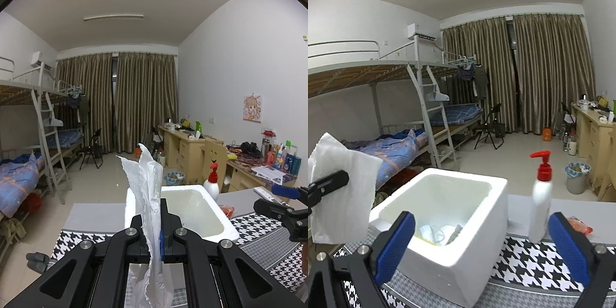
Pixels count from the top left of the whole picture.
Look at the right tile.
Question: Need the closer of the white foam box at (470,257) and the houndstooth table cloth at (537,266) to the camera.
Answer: The white foam box sits closer.

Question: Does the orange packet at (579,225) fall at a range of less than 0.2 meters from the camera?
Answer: no

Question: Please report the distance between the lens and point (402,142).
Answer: That's 1651 millimeters.

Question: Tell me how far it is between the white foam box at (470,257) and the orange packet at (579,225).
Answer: approx 282 millimeters

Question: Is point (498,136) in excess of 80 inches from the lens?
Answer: yes

